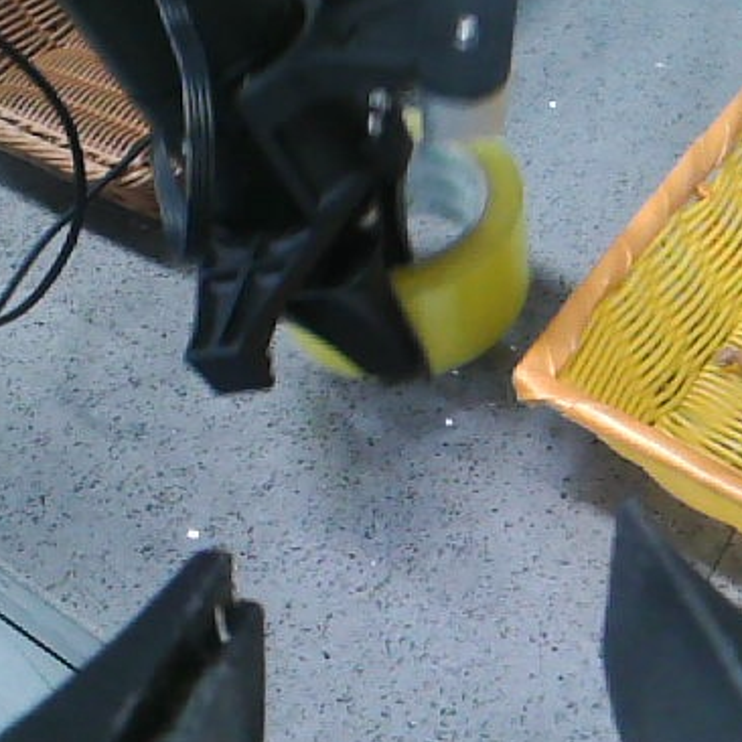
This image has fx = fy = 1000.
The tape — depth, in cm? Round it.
36
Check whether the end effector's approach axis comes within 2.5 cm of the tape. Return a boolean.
false
